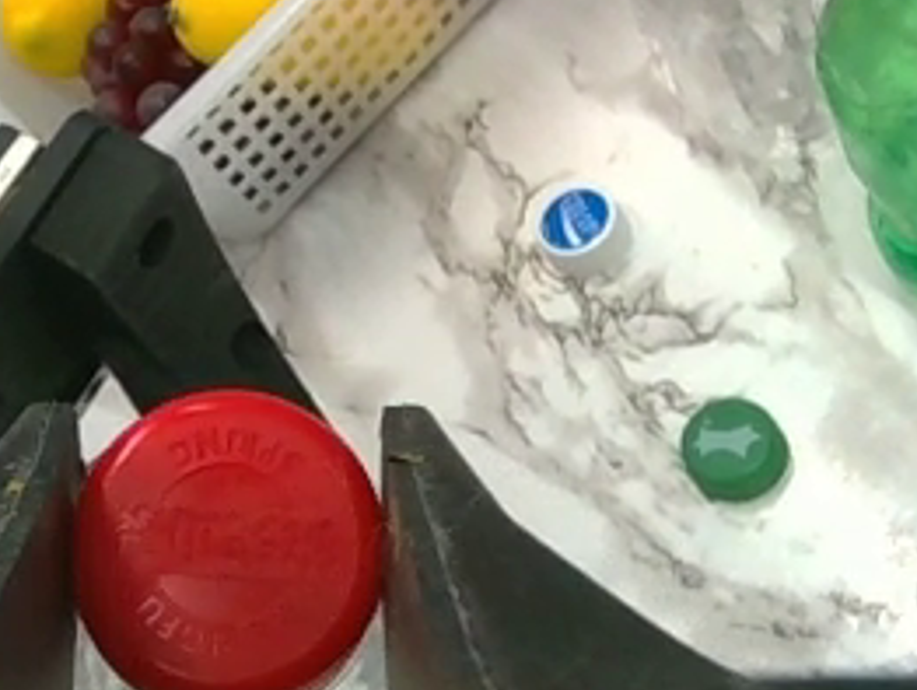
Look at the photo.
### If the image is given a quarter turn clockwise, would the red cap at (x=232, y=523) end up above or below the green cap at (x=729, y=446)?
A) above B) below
A) above

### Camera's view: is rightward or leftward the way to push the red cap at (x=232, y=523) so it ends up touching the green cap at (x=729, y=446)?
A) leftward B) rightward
B) rightward

